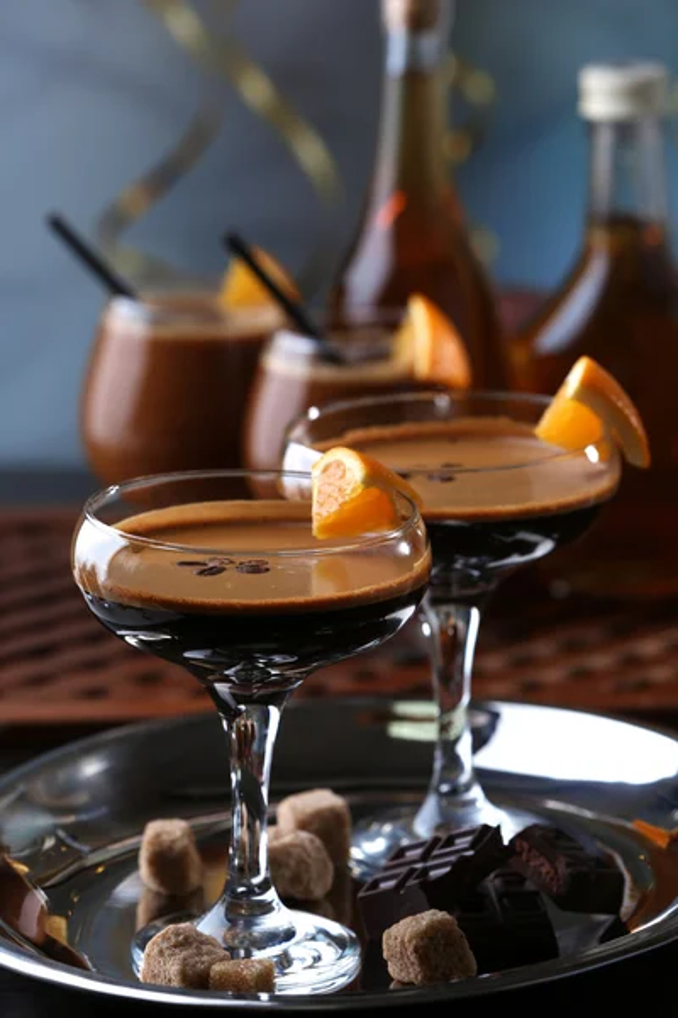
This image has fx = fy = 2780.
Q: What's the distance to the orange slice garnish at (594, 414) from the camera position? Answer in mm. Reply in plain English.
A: The depth of the orange slice garnish at (594, 414) is 843 millimetres.
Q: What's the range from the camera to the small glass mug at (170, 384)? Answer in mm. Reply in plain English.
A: The small glass mug at (170, 384) lies at roughly 1110 millimetres from the camera.
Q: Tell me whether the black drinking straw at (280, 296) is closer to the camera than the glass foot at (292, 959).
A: No.
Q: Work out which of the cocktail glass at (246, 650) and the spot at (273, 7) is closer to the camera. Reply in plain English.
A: Of the cocktail glass at (246, 650) and the spot at (273, 7), the one in front from the camera's view is the cocktail glass at (246, 650).
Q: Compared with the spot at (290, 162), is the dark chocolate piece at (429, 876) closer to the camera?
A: Yes.
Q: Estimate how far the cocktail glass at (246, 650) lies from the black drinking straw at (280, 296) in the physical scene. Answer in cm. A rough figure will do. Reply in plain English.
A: The actual distance between the black drinking straw at (280, 296) and the cocktail glass at (246, 650) is close to 30 centimetres.
